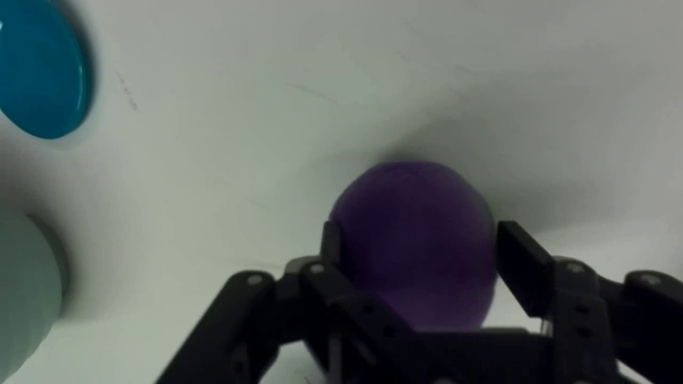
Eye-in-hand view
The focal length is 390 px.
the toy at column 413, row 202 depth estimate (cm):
14.7
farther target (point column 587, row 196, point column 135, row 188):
point column 135, row 188
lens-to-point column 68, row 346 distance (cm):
33.2
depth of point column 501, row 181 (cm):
18.2
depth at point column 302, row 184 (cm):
21.8
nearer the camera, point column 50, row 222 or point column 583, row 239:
point column 583, row 239
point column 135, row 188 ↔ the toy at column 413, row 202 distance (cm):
20.0
